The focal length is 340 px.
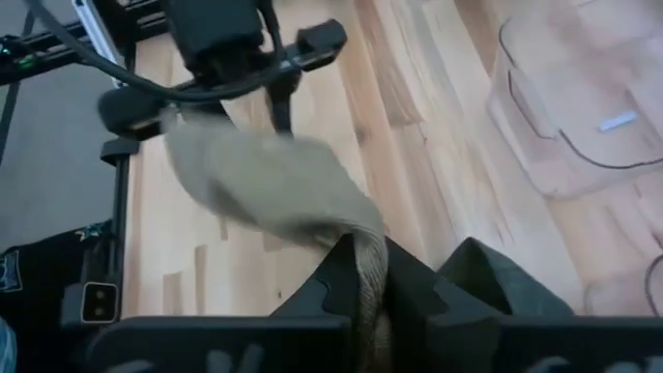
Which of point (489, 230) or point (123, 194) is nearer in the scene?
point (489, 230)

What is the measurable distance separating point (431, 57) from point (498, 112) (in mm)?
115

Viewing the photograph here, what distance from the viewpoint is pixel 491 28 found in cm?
43.8

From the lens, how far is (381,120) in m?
0.421

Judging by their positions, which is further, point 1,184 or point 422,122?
point 1,184

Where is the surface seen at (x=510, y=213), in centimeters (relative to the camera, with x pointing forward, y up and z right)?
(35.3, -2.6, 18.7)

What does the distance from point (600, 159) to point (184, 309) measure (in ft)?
1.599

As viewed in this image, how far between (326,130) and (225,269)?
0.692 ft

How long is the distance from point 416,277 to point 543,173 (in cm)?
35.7

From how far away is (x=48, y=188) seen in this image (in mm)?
510

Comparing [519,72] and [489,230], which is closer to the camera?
[489,230]

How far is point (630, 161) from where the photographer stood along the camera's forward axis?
34.8cm

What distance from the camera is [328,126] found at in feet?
1.419

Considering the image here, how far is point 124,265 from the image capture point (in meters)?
0.421

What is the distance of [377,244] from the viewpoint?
0.091 m

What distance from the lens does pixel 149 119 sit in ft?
0.746

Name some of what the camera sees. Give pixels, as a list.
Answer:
- tan hat [263,187]

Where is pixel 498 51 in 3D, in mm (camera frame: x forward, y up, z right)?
(424, 175, 211)
